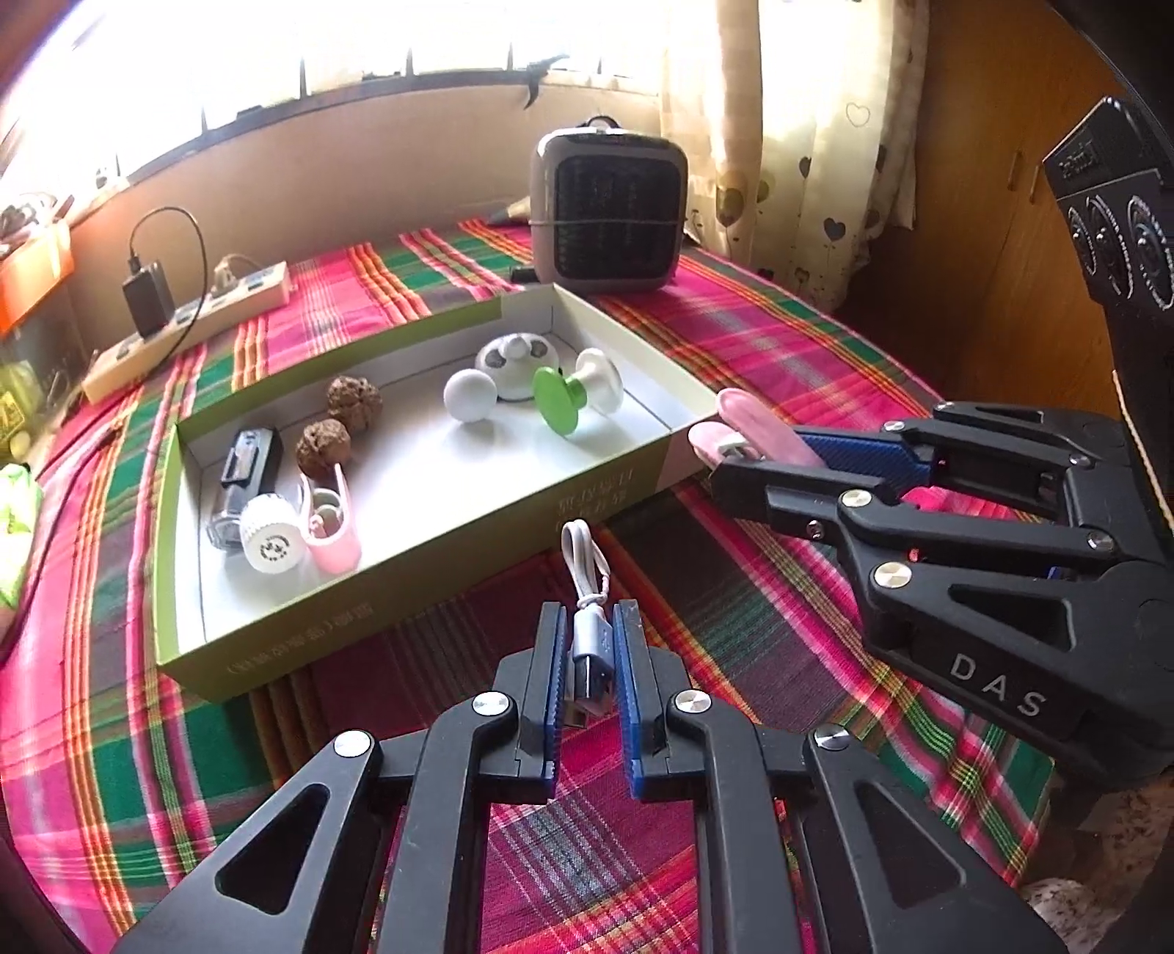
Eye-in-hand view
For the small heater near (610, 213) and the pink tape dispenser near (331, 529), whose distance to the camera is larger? small heater
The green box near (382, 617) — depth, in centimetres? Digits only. 13.8
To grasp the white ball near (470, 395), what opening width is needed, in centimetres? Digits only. 2.6
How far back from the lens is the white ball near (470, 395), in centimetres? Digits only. 20.6
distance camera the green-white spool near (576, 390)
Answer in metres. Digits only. 0.200
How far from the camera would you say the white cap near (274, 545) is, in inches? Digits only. 5.6
